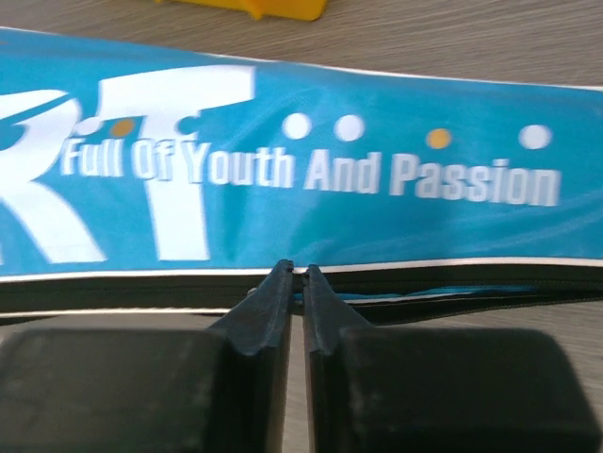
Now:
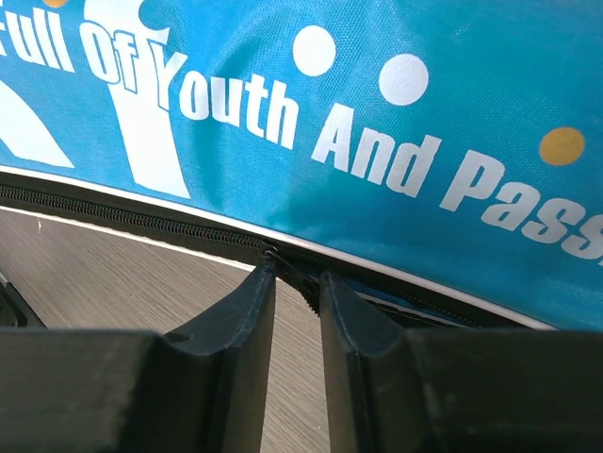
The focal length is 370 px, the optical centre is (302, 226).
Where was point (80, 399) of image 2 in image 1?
on the gripper
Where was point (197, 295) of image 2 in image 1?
hidden
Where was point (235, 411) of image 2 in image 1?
on the gripper
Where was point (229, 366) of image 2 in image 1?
on the gripper
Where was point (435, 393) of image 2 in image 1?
on the gripper
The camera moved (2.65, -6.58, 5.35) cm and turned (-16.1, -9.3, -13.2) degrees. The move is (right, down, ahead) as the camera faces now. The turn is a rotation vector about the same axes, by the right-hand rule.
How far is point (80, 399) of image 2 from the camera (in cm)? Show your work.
Match in image 1: it moves with the camera, so can't triangulate
Depth ≈ 3.1 cm
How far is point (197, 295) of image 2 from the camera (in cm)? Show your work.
Match in image 1: hidden, so can't triangulate
Depth ≈ 27.1 cm
